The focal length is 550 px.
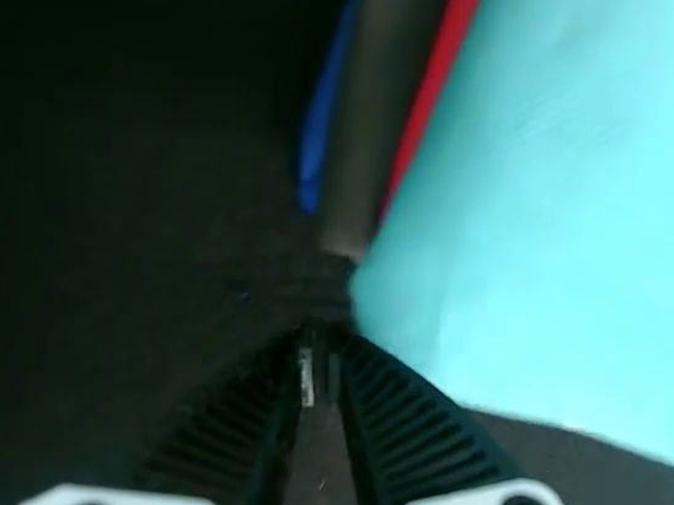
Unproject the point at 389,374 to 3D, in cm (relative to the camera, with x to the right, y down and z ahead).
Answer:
(1.1, 2.5, 11.1)

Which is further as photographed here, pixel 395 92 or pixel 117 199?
pixel 117 199

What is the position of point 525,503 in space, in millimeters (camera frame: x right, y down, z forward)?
(27, 36, 78)

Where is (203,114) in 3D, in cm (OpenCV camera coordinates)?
(-4.4, -4.6, 18.7)

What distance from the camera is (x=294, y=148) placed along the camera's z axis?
190mm

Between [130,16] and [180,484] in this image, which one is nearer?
[180,484]

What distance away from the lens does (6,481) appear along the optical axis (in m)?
0.22

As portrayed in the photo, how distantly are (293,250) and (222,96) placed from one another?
2.23 inches

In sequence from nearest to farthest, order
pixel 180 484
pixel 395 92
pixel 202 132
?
pixel 180 484 < pixel 395 92 < pixel 202 132

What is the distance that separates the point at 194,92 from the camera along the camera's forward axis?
0.610 ft

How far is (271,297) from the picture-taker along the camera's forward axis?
0.666 ft

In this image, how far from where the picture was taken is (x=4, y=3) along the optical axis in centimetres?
18.0

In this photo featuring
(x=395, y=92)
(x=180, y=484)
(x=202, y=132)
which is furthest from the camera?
(x=202, y=132)

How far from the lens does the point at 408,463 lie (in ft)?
0.29

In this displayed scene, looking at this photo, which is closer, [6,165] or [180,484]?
[180,484]

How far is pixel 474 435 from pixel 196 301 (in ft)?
0.44

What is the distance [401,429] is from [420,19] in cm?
9.5

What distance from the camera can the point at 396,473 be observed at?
8.6cm

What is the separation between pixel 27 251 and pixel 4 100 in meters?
0.05

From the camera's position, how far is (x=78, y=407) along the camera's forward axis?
214mm

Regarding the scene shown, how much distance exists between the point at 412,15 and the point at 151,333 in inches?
5.62

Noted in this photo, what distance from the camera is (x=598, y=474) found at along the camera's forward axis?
0.734 feet

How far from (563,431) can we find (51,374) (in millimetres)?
198
